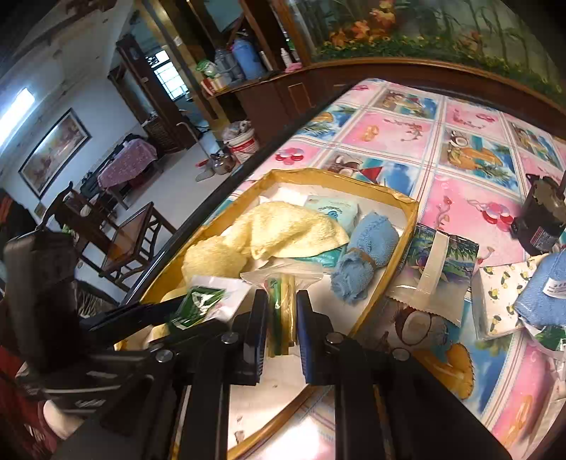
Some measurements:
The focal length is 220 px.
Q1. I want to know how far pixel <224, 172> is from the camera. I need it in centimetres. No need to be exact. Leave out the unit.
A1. 202

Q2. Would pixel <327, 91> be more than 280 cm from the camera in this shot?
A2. no

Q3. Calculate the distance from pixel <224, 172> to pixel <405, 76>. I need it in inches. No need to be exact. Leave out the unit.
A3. 69

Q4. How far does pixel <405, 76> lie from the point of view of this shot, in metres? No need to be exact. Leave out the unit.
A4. 0.73

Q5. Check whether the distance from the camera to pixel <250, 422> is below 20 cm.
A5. yes

